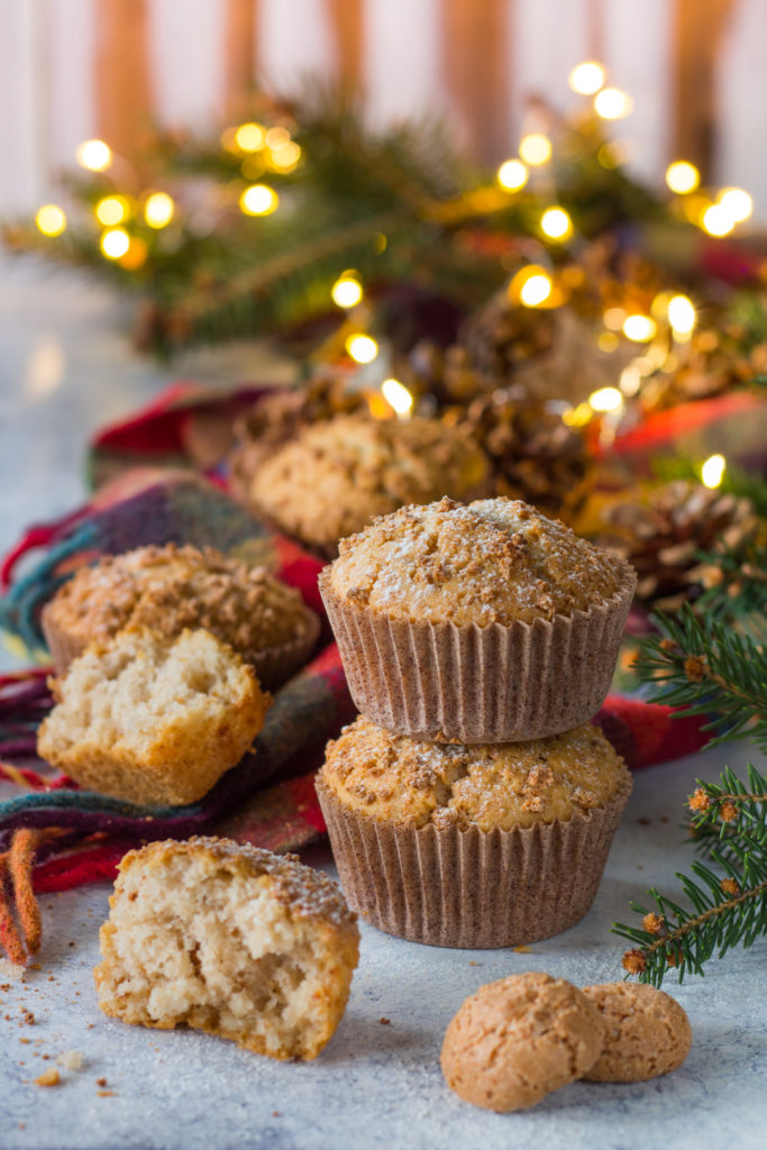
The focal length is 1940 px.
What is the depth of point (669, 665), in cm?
46.1
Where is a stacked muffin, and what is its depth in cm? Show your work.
Location: (473, 723)
Opposite edges: (469, 945), (476, 503)
Apparent size = sqrt((476 - 469)**2 + (945 - 503)**2) = 442 px
True size ~ 10.0 cm
Depth = focal length * true size / apparent size = 1940 * 10.0 / 442 = 43.9 cm
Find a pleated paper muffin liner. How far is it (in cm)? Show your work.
Location: (471, 874)
Opposite edges: (339, 874), (602, 874)
Apparent size = 602 - 339 = 263 px
True size ~ 6.0 cm
Depth = focal length * true size / apparent size = 1940 * 6.0 / 263 = 44.3 cm
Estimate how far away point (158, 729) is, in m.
0.465
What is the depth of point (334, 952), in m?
0.400
